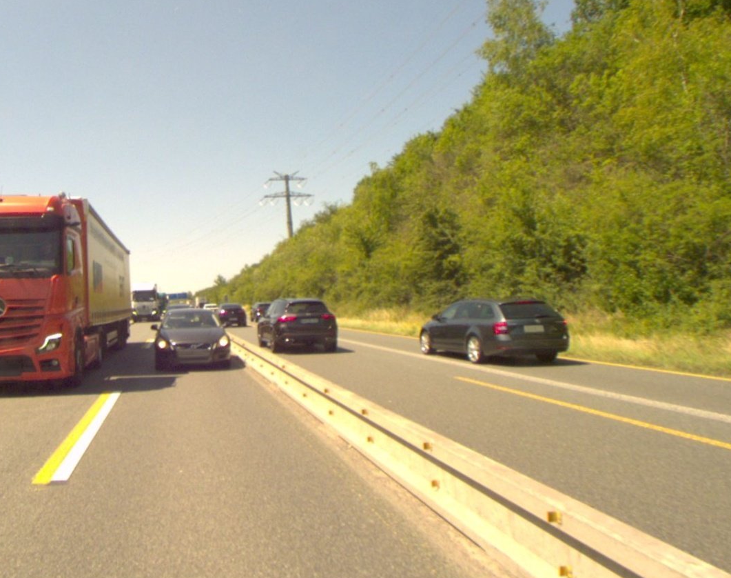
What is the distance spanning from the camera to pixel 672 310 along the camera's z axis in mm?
18738

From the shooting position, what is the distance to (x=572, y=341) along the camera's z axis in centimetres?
1261

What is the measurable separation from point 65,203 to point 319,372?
6.83 meters

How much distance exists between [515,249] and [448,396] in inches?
631

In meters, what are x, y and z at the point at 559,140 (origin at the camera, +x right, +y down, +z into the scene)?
(7.38, -6.20, 30.50)

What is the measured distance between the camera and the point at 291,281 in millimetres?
72109

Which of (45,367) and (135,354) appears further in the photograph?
(135,354)

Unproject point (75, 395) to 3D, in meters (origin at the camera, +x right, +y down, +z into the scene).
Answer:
(-5.48, 2.02, 10.83)

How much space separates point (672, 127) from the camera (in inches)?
912

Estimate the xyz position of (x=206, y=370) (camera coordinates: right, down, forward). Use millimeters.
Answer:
(-3964, 2006, 14915)

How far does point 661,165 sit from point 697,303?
5730 mm

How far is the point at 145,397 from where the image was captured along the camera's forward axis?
10.6 m

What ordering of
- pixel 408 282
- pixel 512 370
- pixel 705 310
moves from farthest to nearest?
pixel 408 282 → pixel 705 310 → pixel 512 370

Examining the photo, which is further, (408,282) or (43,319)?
(408,282)

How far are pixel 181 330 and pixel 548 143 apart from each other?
20488 millimetres

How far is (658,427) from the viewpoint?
29.4 feet

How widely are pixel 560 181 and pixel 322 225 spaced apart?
4575cm

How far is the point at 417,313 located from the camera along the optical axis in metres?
35.2

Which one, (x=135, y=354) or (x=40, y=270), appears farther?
(x=135, y=354)

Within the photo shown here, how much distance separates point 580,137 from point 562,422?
82.0 feet

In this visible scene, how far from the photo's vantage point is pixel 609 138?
29.3m

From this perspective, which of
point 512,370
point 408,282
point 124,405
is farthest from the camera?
point 408,282

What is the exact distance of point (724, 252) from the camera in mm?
18178
